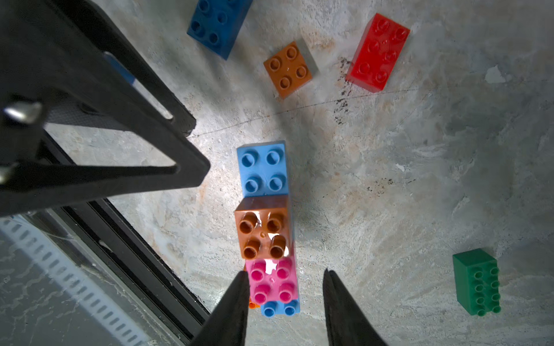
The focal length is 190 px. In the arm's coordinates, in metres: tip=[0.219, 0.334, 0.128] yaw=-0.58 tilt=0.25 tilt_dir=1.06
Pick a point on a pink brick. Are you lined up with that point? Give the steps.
Pink brick: at (271, 285)
Going straight down, the gripper lands at: (282, 255)
Offset right in the image ≈ -0.007 m
Offset up in the image ≈ -0.024 m
Image right, in the arm's axes = (cos(yaw), sin(yaw)) = (cos(-0.58), sin(-0.58)) = (0.836, -0.548)
Image up, in the arm's axes = (-sin(yaw), cos(yaw)) = (0.548, 0.836)
Move = offset right × image right + offset up × image up = -0.007 × (0.836, -0.548) + (-0.024) × (0.548, 0.836) = (-0.019, -0.016) m
Target = tip + move = (0.219, 0.334) + (-0.019, -0.016) = (0.200, 0.318) m
Distance to move = √((-0.019)² + (-0.016)²) = 0.025 m
Lined up (within 0.02 m)? 0.025 ≥ 0.02, so no
